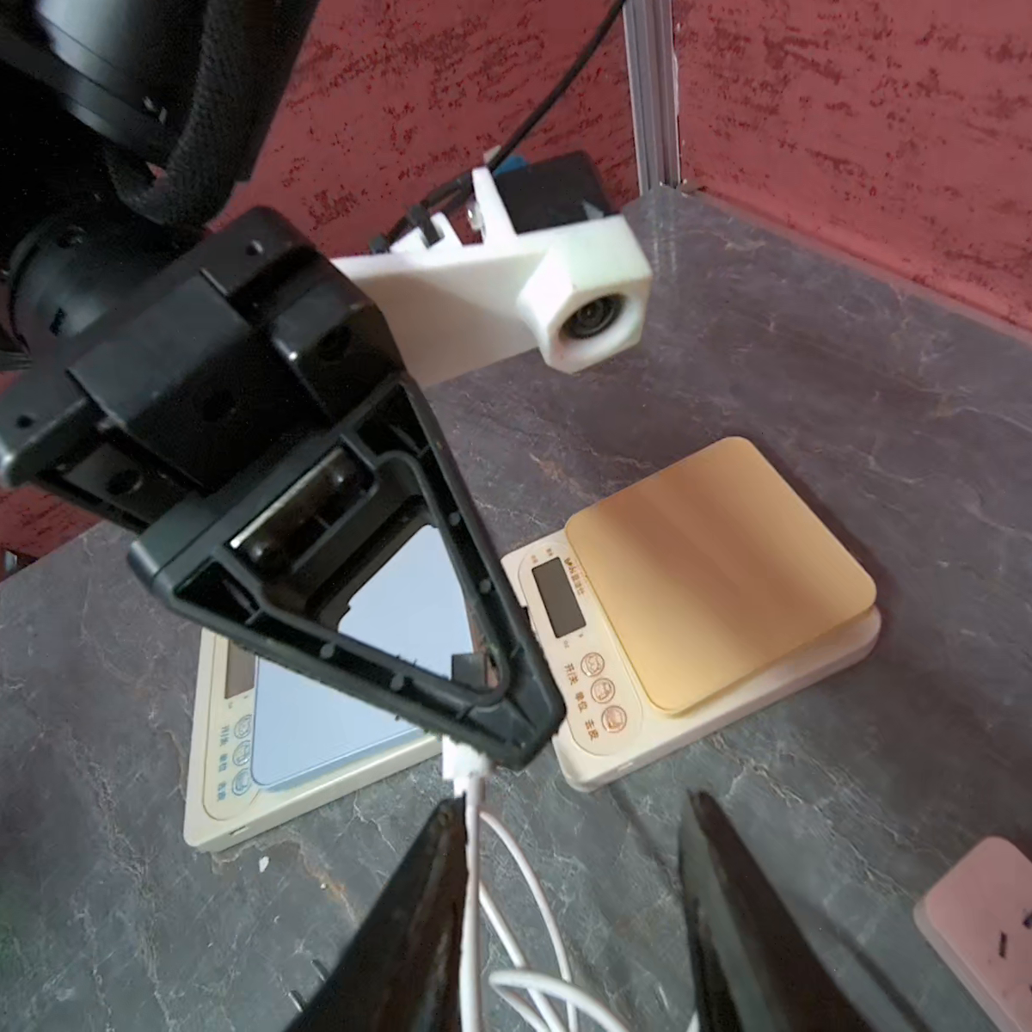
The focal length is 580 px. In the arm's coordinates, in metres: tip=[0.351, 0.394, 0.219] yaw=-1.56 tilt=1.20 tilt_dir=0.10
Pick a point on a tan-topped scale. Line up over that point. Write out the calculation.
Tan-topped scale: at (714, 574)
Spot straight below the gripper: (665, 970)
Error right in the image ≈ 0.045 m
Error up in the image ≈ 0.153 m
Image right, in the arm's axes = (cos(yaw), sin(yaw)) = (cos(-1.56), sin(-1.56)) = (0.011, -1.000)
Image up, in the arm's axes = (-sin(yaw), cos(yaw)) = (1.000, 0.011)
Move = error right · image right + error up · image up = 0.045 · (0.011, -1.000) + 0.153 · (1.000, 0.011) = (0.153, -0.043) m
Target = tip + move = (0.351, 0.394) + (0.153, -0.043) = (0.504, 0.351) m
Distance to move = √(0.153² + (-0.043)²) = 0.159 m
Lined up before moving (within 0.02 m)? 0.159 ≥ 0.02, so no
